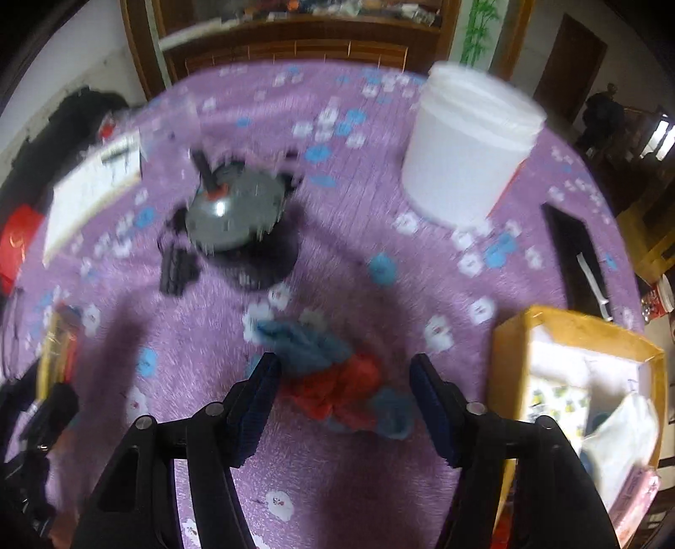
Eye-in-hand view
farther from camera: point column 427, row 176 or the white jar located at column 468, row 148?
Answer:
Point column 427, row 176 is the more distant one.
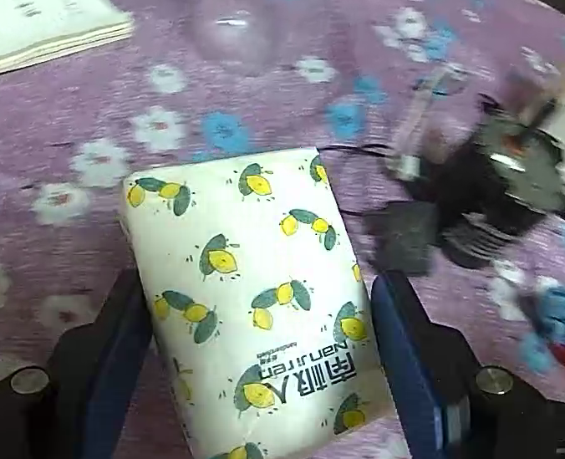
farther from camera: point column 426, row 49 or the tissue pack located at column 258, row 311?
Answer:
Point column 426, row 49 is the more distant one.
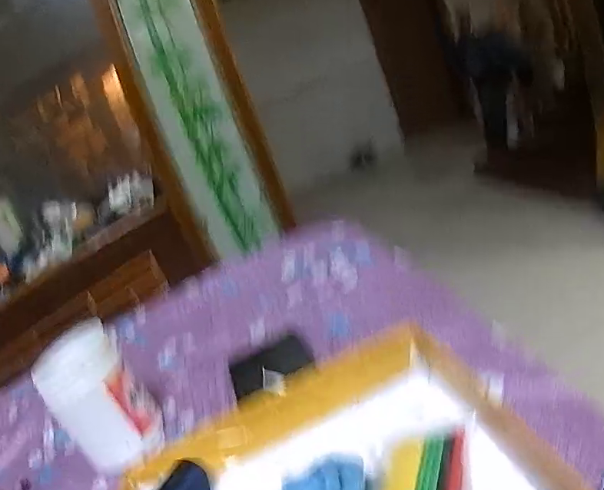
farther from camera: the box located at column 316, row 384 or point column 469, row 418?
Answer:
The box located at column 316, row 384 is the more distant one.
